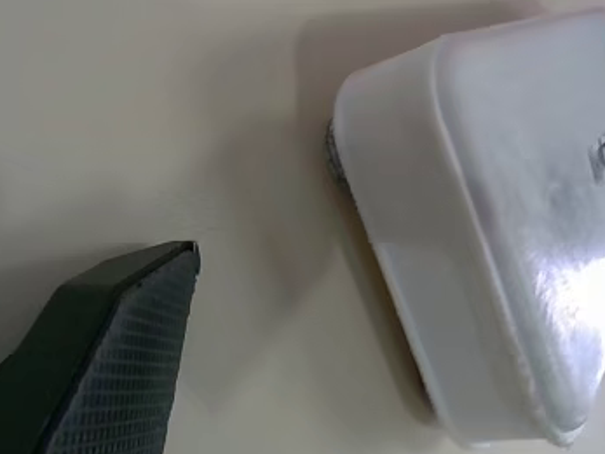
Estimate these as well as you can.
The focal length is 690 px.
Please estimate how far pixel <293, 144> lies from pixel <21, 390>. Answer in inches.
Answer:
2.9
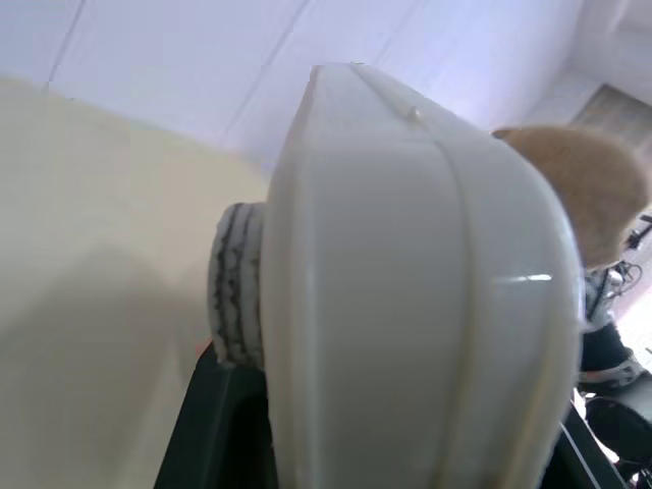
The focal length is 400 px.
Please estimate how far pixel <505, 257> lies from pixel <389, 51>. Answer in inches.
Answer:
32.6
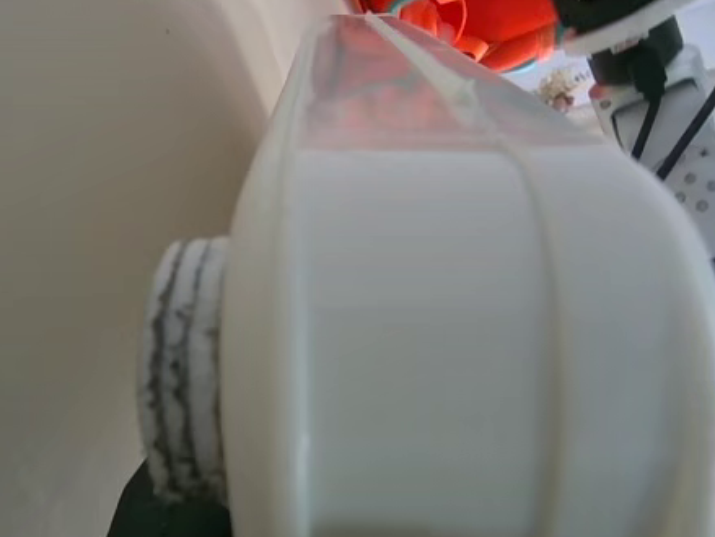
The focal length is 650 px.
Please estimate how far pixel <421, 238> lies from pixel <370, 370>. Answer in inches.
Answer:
0.5
